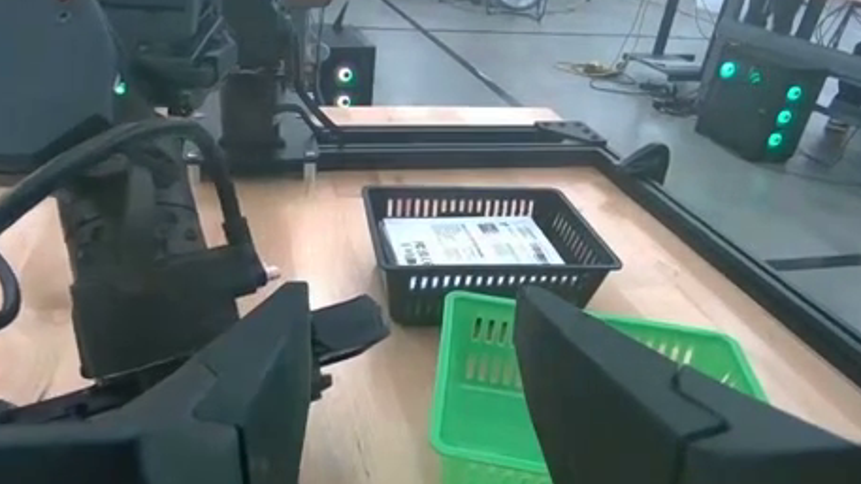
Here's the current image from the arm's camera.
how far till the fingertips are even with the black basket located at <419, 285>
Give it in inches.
Roughly 9.5 in.

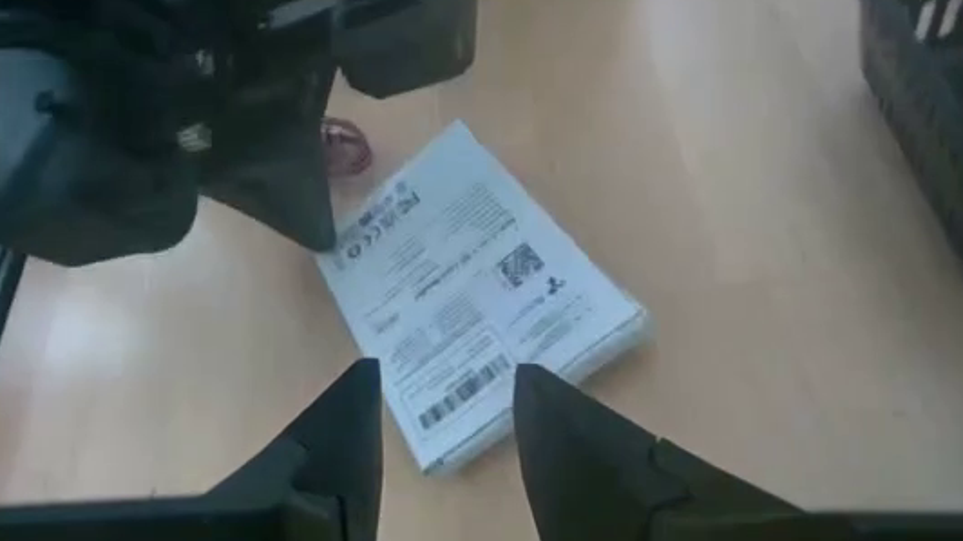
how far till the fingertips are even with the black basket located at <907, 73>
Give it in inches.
Roughly 2.9 in.

